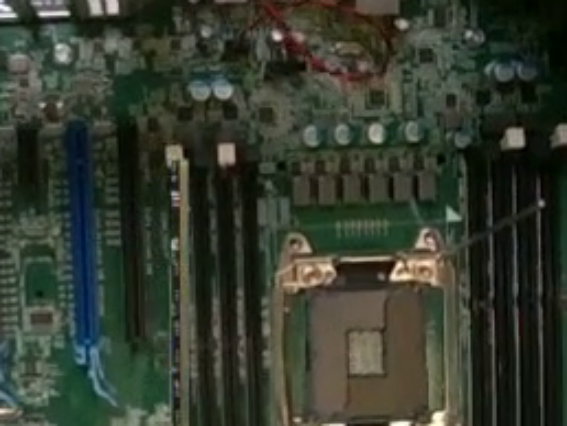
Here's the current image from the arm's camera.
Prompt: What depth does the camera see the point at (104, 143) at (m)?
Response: 0.352 m.

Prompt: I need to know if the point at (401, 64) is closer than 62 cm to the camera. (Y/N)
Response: Y.

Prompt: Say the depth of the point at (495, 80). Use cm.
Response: 37.4 cm.

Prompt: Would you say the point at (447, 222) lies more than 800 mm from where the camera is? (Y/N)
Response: N.

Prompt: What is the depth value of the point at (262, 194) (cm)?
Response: 36.5 cm.

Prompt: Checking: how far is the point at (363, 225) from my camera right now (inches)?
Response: 14.7 in.

